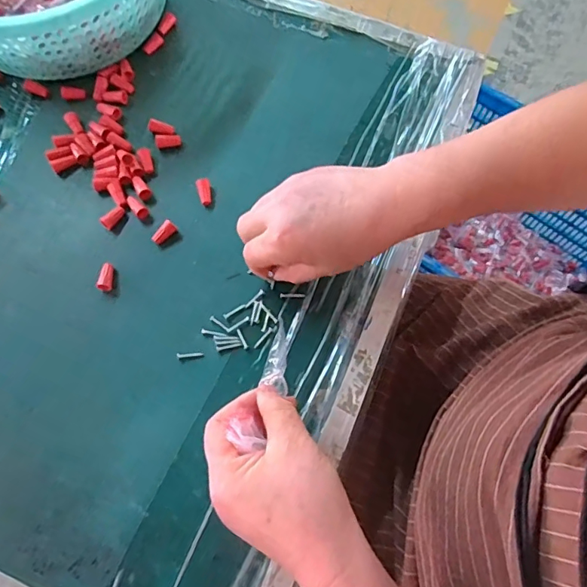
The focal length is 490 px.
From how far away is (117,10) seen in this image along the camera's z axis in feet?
1.434

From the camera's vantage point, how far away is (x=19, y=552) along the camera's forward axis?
0.354 meters

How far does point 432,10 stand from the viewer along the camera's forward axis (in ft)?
5.053

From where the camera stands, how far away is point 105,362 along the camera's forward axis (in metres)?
0.395

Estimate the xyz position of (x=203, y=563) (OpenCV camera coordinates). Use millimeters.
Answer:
(-64, 192, 349)

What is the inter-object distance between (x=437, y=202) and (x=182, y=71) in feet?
1.042

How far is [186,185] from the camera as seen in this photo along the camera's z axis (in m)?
0.453

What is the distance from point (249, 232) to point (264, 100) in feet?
0.581

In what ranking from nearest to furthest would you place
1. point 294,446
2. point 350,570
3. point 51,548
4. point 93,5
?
point 350,570 → point 294,446 → point 51,548 → point 93,5

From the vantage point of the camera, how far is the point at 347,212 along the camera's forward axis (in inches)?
13.20

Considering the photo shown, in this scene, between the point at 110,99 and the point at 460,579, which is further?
the point at 110,99

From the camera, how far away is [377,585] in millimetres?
257

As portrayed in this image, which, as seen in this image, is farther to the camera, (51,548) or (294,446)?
(51,548)

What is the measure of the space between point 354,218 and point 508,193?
0.102 meters

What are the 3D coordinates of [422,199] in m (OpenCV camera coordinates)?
(0.086, -0.063, 0.327)

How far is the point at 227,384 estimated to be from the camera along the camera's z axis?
1.277 feet

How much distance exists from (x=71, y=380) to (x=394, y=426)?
0.268 m

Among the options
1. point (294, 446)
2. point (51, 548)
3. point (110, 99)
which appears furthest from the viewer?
point (110, 99)

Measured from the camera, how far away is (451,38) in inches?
62.21

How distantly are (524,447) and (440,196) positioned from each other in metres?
0.162

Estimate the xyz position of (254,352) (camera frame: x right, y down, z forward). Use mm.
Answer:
(-32, 48, 397)

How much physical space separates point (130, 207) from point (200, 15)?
241 millimetres

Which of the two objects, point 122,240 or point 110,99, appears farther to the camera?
point 110,99
